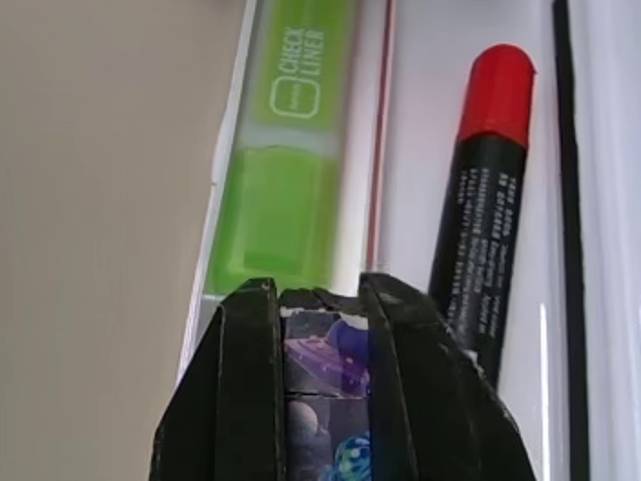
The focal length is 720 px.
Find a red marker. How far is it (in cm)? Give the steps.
Pixel: (468, 288)
Opposite edges: (445, 207), (517, 216)
Apparent size = √((517 - 445)² + (216 - 207)²) = 73 px
Physical size ≈ 1.6 cm
Distance from the camera = focal length · physical size / apparent size = 720 · 1.6 / 73 = 15.8 cm
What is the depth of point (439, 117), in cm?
18.2
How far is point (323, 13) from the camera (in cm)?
18.0
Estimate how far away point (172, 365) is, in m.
0.159
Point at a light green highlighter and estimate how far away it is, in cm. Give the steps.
Pixel: (279, 206)
Opposite edges: (243, 109), (342, 120)
Apparent size = √((342 - 243)² + (120 - 109)²) = 100 px
Physical size ≈ 2.4 cm
Distance from the camera = focal length · physical size / apparent size = 720 · 2.4 / 100 = 17.3 cm
